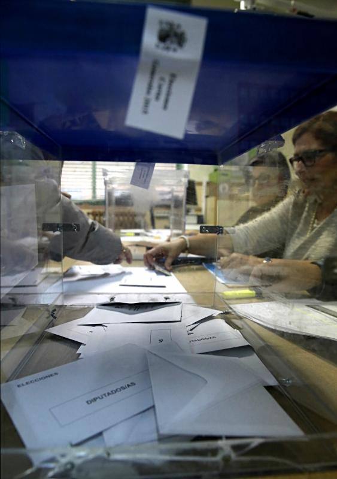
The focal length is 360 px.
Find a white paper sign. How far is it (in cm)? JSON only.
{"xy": [167, 72], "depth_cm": 49.7}
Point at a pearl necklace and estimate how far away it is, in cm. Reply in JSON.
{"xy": [313, 220], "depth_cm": 130.3}
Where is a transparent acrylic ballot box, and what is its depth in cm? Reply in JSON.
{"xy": [146, 202], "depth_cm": 147.0}
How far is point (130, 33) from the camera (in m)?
0.491
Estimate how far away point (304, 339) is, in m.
0.794
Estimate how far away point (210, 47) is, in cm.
50.2
